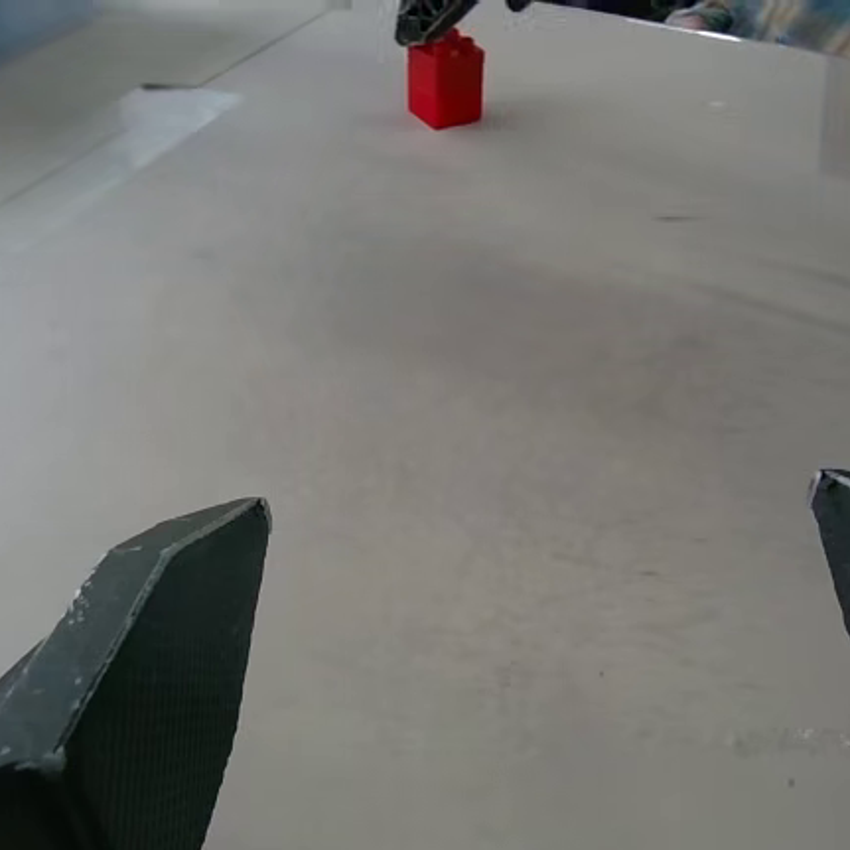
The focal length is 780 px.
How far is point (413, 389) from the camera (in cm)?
24.7
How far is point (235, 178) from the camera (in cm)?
34.1
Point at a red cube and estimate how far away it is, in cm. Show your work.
Pixel: (446, 68)
Opposite edges: (409, 78), (482, 78)
Span in pixels = 482 - 409 = 73 px
Physical span ≈ 3.7 cm
Distance = focal length × physical span / span in pixels = 780 × 3.7 / 73 = 39.5 cm
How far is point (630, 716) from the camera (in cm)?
17.3
